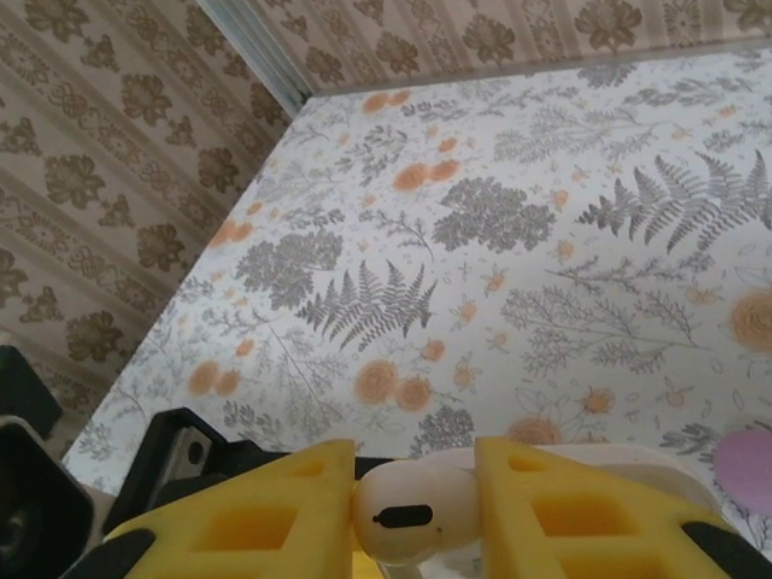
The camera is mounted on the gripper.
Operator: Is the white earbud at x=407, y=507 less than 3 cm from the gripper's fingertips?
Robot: yes
